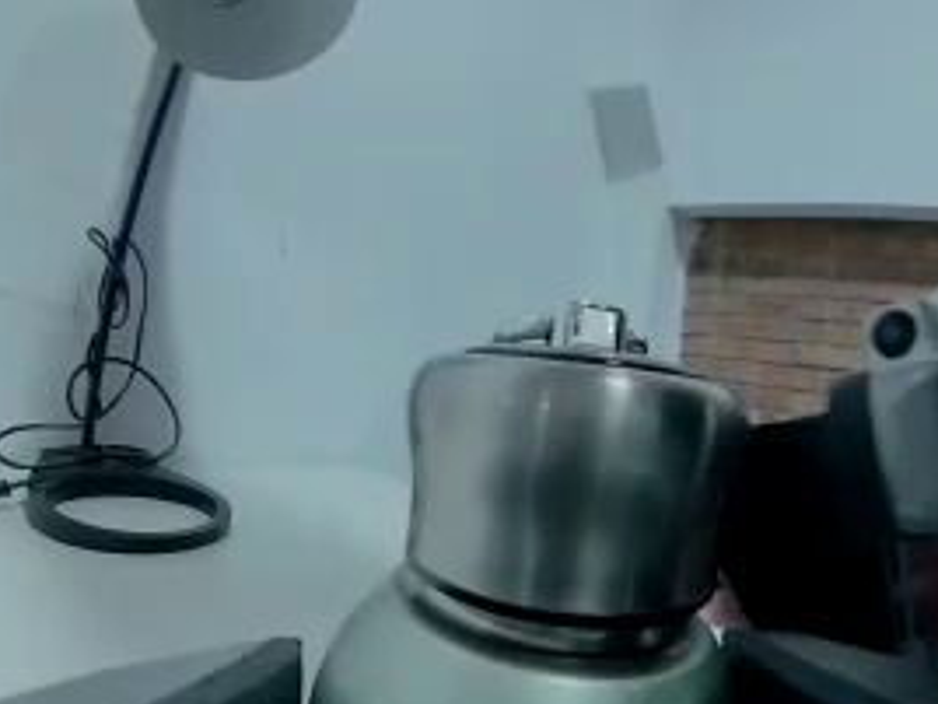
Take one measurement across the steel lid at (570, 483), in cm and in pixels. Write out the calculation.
Real size ≈ 5.5 cm
Edges: (412, 451), (721, 514)
Apparent size = √((721 − 412)² + (514 − 451)²) = 315 px
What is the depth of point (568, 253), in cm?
115.0
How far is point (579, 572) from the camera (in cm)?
7.9
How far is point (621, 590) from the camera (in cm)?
7.9
